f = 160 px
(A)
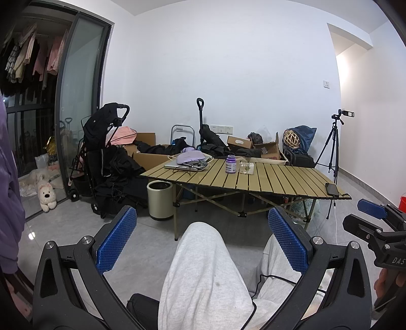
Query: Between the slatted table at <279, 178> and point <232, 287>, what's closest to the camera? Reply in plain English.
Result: Point <232, 287> is closer to the camera.
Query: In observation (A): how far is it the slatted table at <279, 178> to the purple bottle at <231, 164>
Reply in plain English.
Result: Estimated: 29.4 centimeters.
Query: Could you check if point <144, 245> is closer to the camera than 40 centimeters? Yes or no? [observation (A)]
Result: No.
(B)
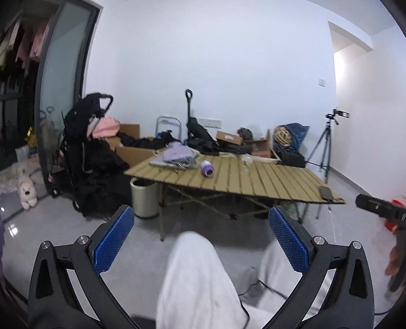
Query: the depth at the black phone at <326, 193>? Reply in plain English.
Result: Estimated at 63.3 centimeters.
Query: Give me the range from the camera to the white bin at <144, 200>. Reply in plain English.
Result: Around 104.1 centimeters.
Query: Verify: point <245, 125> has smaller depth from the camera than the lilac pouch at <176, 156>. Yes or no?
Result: No.
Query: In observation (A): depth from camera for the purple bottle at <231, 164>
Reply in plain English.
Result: Maybe 86.6 centimeters.
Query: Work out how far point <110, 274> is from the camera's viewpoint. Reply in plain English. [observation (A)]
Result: Somewhere near 58.9 centimeters.
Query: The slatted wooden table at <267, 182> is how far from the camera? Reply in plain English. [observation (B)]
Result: About 77.1 centimeters from the camera.
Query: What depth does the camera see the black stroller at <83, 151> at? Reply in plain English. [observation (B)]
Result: 91.6 centimeters, roughly.
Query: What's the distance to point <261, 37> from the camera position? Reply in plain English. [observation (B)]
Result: 125.8 centimeters from the camera.
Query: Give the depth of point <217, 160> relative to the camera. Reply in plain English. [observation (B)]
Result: 105.9 centimeters, roughly.
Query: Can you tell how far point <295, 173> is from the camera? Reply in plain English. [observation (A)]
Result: Point <295, 173> sits about 87.0 centimeters away.
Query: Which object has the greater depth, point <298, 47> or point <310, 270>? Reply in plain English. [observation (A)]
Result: It's point <298, 47>.
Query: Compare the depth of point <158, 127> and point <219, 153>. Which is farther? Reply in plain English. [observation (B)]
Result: Point <158, 127> is further away.
